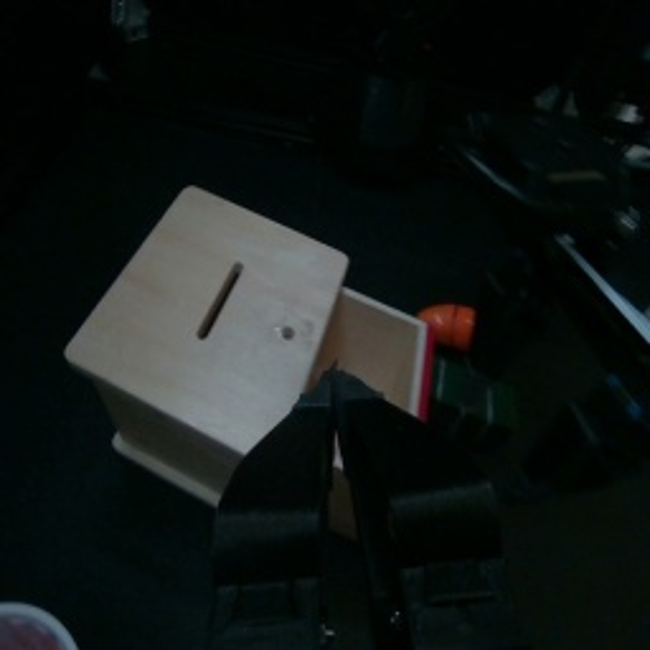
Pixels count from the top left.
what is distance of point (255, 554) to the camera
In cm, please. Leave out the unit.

7.0

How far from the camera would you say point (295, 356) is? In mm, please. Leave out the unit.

255

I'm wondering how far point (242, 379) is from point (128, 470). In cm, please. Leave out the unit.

15.1

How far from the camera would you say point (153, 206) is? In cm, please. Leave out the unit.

46.2

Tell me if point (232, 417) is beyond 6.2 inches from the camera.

yes

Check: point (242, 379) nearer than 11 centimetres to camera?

no

